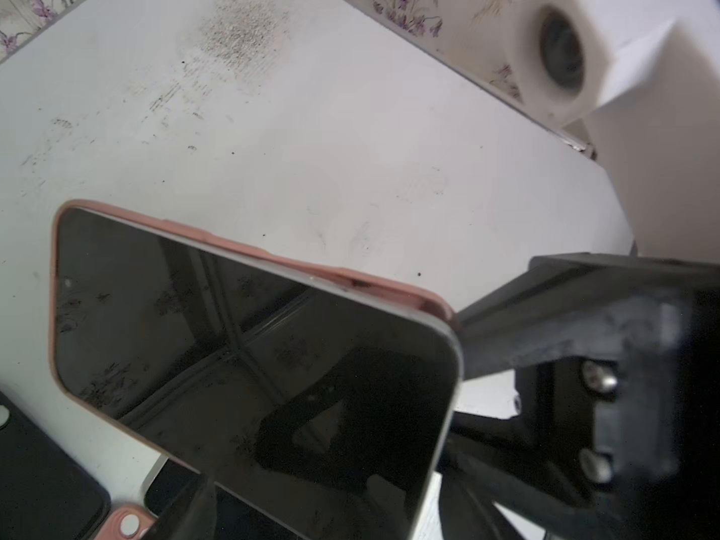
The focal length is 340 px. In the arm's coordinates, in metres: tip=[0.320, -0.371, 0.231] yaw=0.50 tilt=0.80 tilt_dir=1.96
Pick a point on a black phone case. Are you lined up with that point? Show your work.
Black phone case: at (1, 483)
Spot straight below the gripper: (300, 444)
Offset right in the picture ≈ -0.230 m
Offset up in the picture ≈ -0.023 m
Picture right, in the arm's axes = (cos(yaw), sin(yaw)) = (cos(0.50), sin(0.50)) = (0.878, 0.479)
Picture up, in the arm's axes = (-sin(yaw), cos(yaw)) = (-0.479, 0.878)
Move = offset right × picture right + offset up × picture up = -0.230 × (0.878, 0.479) + (-0.023) × (-0.479, 0.878) = (-0.191, -0.130) m
Goal = tip + move = (0.320, -0.371) + (-0.191, -0.130) = (0.129, -0.501) m
Length of the move = √((-0.191)² + (-0.130)²) = 0.231 m
Lined up (within 0.02 m)? 0.231 ≥ 0.02, so no
